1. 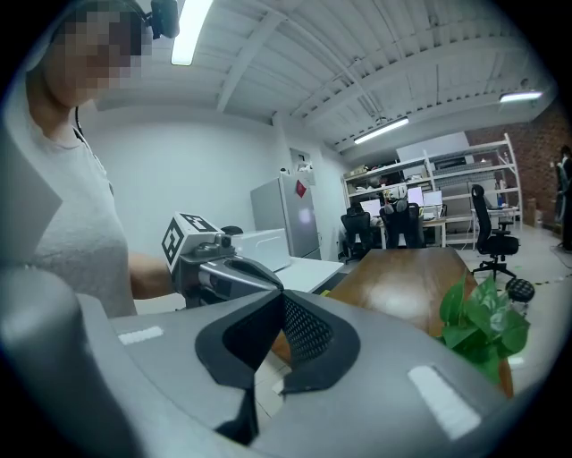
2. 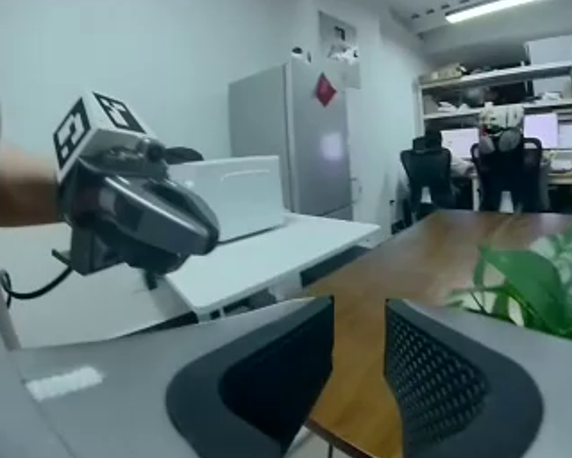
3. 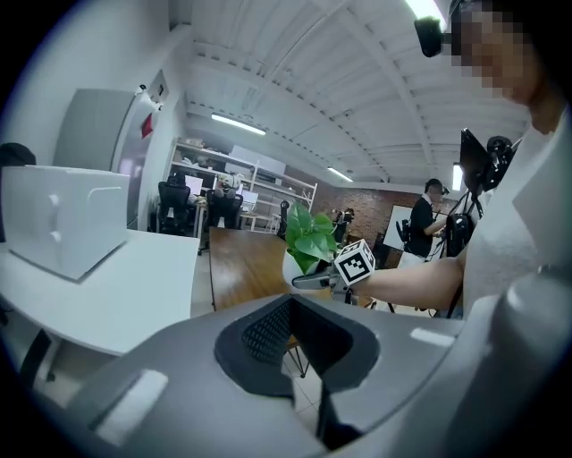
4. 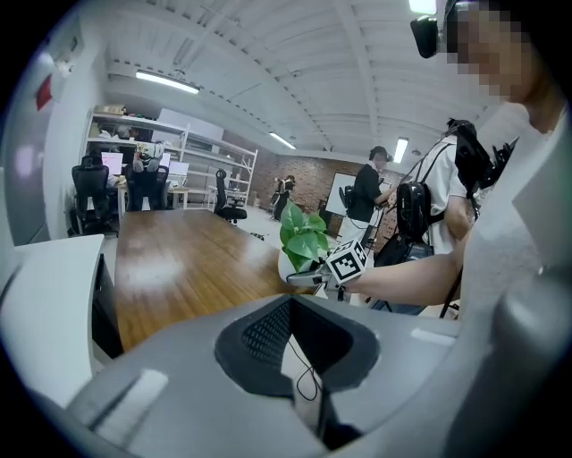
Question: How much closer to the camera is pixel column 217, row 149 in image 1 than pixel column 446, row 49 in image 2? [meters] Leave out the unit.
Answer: 1.27

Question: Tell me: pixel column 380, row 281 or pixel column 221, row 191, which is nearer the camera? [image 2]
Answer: pixel column 380, row 281

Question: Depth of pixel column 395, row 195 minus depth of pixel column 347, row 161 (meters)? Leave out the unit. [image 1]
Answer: -2.15

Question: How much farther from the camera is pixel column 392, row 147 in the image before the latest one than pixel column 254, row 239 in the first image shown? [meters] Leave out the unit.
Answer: 1.46

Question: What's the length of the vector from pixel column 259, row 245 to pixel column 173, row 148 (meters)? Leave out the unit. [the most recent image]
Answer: 2.88

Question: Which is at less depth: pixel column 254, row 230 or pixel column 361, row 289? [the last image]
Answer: pixel column 361, row 289

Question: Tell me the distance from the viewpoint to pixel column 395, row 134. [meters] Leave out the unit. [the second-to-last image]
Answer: 1.77

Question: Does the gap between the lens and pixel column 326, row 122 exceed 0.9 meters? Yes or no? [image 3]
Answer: yes

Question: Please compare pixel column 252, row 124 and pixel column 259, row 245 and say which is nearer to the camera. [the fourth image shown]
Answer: pixel column 259, row 245

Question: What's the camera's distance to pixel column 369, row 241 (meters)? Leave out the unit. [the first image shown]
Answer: 2.10

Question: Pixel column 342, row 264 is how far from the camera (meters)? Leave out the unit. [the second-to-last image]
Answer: 0.27

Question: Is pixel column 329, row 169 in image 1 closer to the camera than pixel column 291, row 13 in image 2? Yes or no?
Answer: no

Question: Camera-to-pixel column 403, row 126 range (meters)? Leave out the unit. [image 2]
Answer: 2.77

